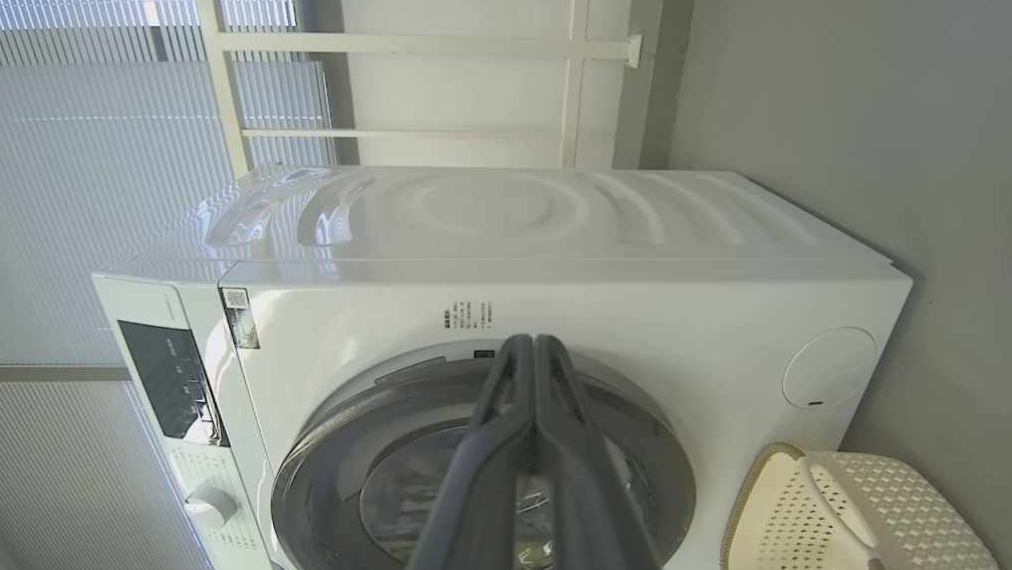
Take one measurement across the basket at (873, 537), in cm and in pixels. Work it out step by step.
Real size ≈ 26.4 cm
Edges: (725, 537), (977, 537)
Size in the image = 977 - 725 = 252 px
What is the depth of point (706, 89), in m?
0.988
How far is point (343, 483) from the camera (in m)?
0.509
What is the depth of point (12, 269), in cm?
114.5
